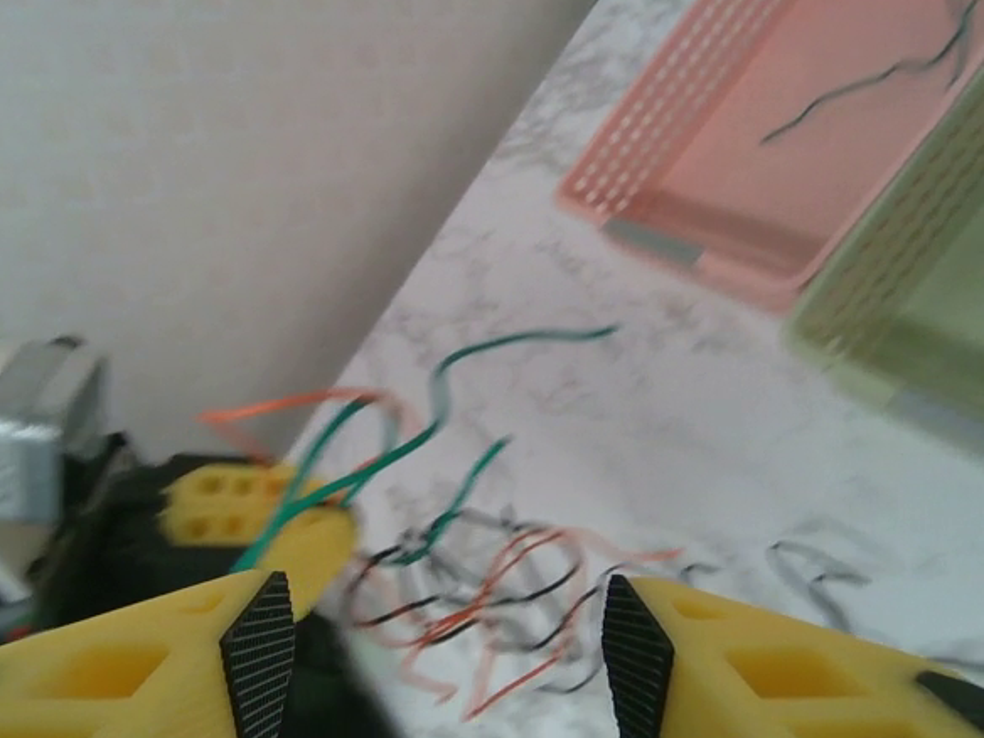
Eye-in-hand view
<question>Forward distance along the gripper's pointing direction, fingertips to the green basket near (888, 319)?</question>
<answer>28.8 cm</answer>
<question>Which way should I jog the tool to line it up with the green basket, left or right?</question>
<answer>right</answer>
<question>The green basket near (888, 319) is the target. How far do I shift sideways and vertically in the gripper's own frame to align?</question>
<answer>25.6 cm to the right and 7.9 cm down</answer>
